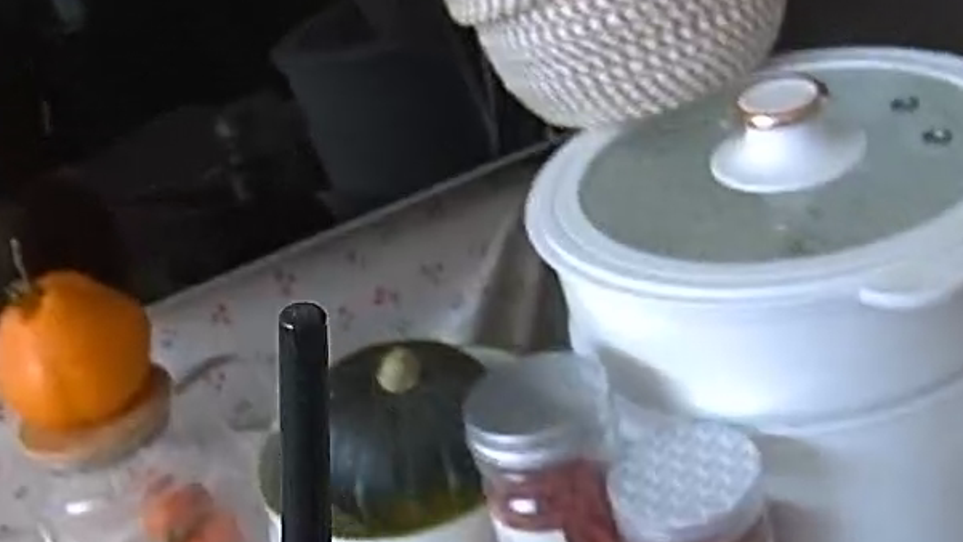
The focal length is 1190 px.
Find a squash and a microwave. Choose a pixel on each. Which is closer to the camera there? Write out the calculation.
Squash: at (68, 342), depth ≈ 56.0 cm
Microwave: at (175, 60), depth ≈ 65.8 cm
Comparison: 56.0 < 65.8
Closer to the camera: squash
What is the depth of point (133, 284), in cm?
69.4
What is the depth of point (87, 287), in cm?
57.8
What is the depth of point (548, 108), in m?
0.584
